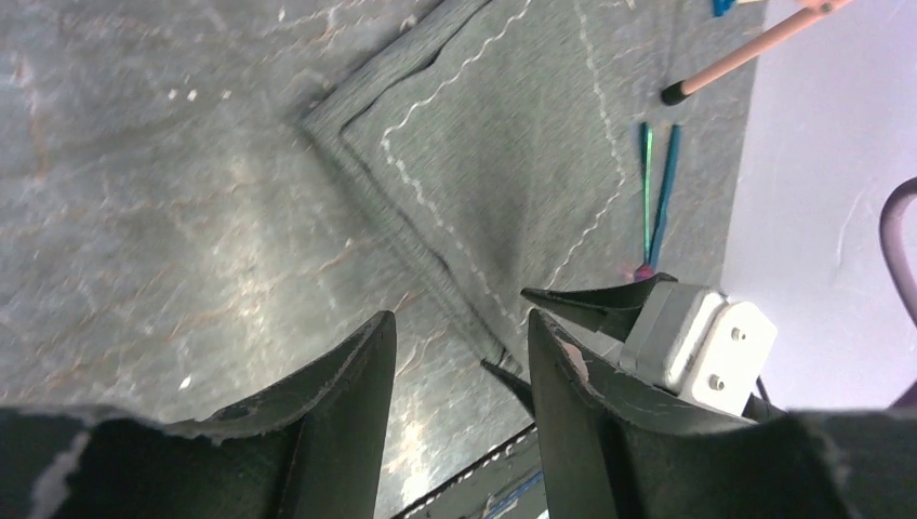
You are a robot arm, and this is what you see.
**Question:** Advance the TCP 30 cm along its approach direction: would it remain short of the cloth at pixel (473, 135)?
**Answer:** Nope

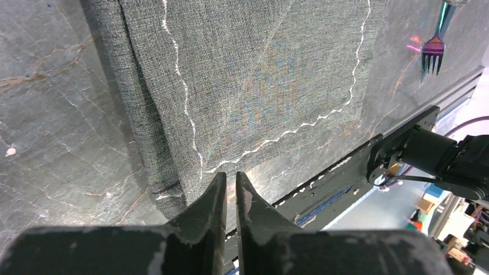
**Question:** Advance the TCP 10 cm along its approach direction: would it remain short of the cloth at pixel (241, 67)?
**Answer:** Nope

